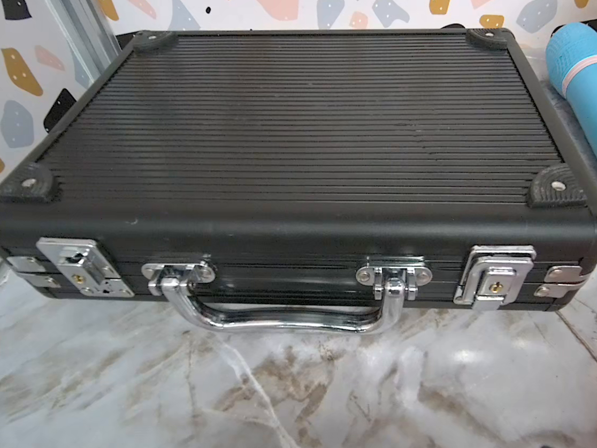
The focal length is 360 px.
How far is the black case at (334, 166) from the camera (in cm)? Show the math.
Real size ~ 28.2 cm
Edge pixels: (23, 162), (588, 170)
Apparent size = sqrt((588 - 23)**2 + (170 - 162)**2) = 565 px
Distance from the camera = focal length * real size / apparent size = 360 * 28.2 / 565 = 18.0 cm
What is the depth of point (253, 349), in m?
0.185
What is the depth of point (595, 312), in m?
0.193
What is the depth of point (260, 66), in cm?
23.9
